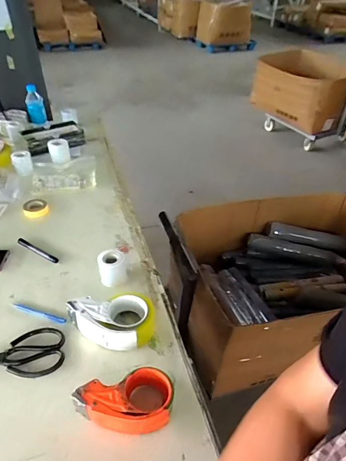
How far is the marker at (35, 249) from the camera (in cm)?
87.4
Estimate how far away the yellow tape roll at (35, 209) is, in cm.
98.9
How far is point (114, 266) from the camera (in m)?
0.766
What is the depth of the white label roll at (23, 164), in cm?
112.9
